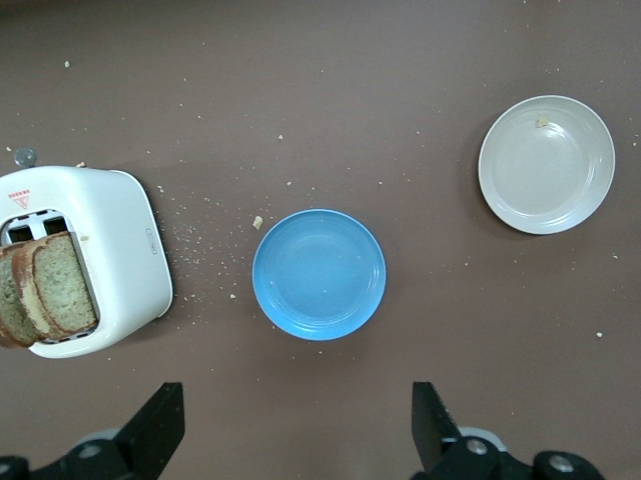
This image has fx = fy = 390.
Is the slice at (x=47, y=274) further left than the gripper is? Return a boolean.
True
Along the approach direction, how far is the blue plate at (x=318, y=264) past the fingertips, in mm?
Approximately 426 millimeters.
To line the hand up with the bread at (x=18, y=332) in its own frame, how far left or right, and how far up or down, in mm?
To line the gripper up with the bread at (x=18, y=332) in its own frame, it should move 301 millimeters to the left and 48 millimeters down.
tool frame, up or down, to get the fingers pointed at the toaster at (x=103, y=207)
In the end effector's frame, pointing straight at the toaster at (x=103, y=207) requires the gripper to move up.
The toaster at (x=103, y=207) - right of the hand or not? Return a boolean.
False
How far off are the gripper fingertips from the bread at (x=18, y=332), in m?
The fingertips are 0.378 meters from the bread at (x=18, y=332).
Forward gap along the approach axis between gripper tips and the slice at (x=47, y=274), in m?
0.231 meters along the approach axis.
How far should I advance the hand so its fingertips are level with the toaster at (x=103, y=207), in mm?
300 millimeters along the approach axis.
